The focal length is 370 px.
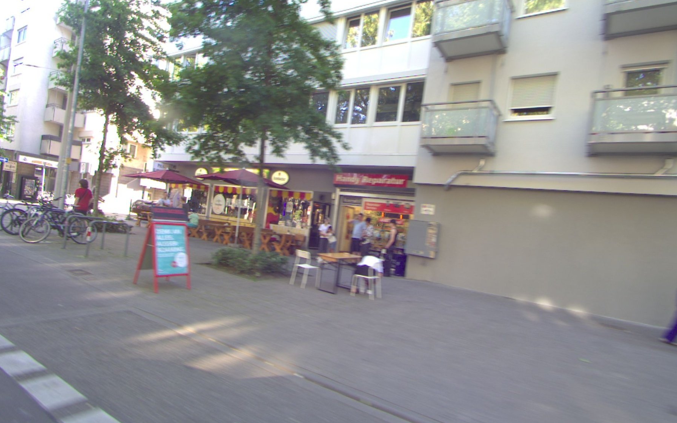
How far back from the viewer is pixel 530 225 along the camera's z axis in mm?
10011

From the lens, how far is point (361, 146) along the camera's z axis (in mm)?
13096

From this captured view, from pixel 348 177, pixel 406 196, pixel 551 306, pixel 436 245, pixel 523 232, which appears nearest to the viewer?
pixel 551 306

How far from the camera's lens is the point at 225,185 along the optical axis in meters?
18.3

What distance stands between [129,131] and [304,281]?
8949mm

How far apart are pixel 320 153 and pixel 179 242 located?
153 inches

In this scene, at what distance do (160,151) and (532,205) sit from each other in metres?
14.8

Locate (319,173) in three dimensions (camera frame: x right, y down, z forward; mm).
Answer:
(-786, -1469, 15235)

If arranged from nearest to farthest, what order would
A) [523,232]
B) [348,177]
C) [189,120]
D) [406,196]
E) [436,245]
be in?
[189,120]
[523,232]
[436,245]
[406,196]
[348,177]

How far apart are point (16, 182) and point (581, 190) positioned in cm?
3956

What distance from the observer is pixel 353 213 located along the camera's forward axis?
50.0 feet

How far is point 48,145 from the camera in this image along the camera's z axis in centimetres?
3098

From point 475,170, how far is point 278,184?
28.3ft

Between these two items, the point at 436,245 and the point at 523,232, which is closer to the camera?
the point at 523,232

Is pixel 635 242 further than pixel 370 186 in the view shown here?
No

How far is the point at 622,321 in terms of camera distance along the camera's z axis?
338 inches

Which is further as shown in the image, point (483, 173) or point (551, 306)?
point (483, 173)

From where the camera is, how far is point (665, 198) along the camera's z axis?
8576mm

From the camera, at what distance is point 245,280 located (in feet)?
26.7

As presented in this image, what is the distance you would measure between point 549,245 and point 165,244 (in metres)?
9.07

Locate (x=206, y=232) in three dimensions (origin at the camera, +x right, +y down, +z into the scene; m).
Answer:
(-5.74, 0.88, 16.17)

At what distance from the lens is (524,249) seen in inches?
394

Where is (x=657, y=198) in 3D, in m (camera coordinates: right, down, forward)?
(7.27, -0.28, 8.64)
